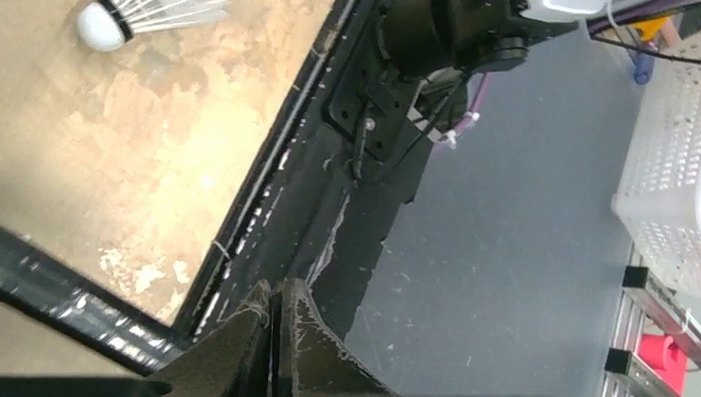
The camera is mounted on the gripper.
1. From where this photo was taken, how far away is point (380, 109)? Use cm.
Point (380, 109) sits about 41.7 cm away.
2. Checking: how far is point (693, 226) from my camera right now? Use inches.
24.5 in, roughly.
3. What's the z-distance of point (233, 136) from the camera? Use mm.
344 mm.
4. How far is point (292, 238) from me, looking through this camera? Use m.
It's roughly 0.365 m from the lens.
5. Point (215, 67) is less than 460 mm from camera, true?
Yep
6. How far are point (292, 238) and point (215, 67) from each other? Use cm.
About 12.7 cm apart.
